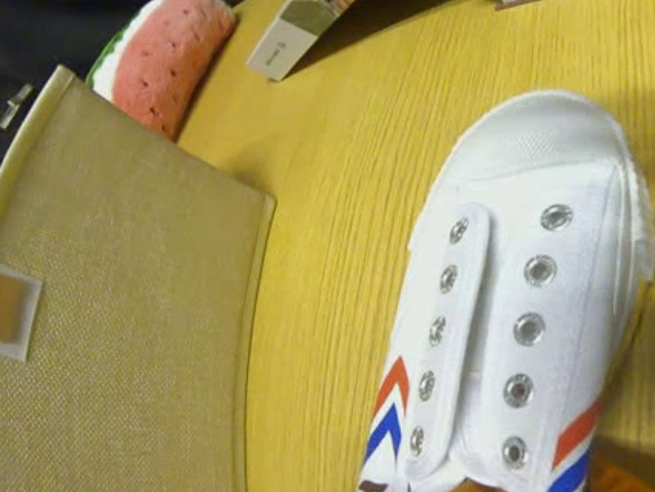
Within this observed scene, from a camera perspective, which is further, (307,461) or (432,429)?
(307,461)

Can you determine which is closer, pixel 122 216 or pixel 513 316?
pixel 513 316

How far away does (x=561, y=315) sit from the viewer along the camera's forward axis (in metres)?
0.119

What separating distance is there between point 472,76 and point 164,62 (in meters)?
0.407

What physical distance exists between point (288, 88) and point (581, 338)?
36.7 cm

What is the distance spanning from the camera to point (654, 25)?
192mm

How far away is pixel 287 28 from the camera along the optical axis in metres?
0.357

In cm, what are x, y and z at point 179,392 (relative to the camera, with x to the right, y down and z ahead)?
(-8.6, 8.3, 25.4)

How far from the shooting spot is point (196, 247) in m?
0.283

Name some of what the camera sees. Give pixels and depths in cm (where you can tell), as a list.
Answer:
- beige fabric storage box (110, 349)
- white canvas shoe (518, 303): 13.0 cm
- watermelon-patterned cushion (164, 56): 52.9 cm

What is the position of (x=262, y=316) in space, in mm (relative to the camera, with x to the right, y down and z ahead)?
(-42, 48, 309)

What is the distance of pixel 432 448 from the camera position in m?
0.127

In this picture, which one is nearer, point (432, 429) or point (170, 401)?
point (432, 429)

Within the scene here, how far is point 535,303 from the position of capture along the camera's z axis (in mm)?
126

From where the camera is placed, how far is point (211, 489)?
0.249m

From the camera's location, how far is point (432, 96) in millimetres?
278

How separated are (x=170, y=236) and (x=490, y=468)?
0.699 ft

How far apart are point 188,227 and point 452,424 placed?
0.661ft
